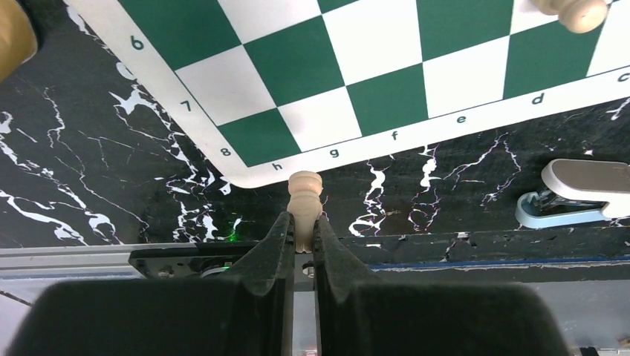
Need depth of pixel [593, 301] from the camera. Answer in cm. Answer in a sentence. I'd say 42.6 cm.
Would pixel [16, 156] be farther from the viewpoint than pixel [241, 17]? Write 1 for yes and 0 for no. 1
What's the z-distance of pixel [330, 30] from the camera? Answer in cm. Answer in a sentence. The depth is 13.6 cm.
